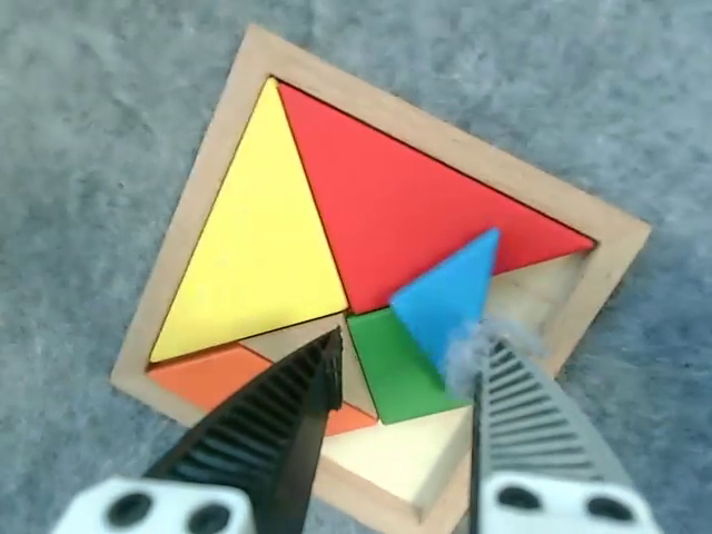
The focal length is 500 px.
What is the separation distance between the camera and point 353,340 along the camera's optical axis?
151 millimetres

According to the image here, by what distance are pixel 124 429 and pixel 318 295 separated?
9.4 centimetres

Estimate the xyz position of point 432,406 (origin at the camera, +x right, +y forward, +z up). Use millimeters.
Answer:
(23, 152, -42)

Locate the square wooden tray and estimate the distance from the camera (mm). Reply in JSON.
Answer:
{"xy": [451, 132], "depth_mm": 136}

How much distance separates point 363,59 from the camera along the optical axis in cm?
14.3

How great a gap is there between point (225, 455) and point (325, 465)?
8.5 cm

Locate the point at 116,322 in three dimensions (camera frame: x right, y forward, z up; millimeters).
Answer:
(-82, 174, -19)

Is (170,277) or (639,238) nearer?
(639,238)

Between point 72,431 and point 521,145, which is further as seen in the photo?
point 72,431

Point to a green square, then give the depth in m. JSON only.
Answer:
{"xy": [396, 374], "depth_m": 0.151}

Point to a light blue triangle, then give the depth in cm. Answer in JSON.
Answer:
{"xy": [451, 295], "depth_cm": 13.4}

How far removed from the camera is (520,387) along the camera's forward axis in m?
0.100

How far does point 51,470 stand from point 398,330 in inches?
5.78

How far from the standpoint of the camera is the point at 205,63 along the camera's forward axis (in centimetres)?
15.1

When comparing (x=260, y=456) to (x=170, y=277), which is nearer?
(x=260, y=456)

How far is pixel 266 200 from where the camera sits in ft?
0.482

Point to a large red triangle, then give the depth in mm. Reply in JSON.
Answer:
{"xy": [413, 213], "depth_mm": 140}

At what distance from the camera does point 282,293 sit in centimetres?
15.2

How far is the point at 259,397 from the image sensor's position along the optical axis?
0.102 m

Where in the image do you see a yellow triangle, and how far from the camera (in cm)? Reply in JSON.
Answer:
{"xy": [256, 245], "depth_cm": 15.0}

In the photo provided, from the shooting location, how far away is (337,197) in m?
0.143

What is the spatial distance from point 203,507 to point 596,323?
4.77 inches
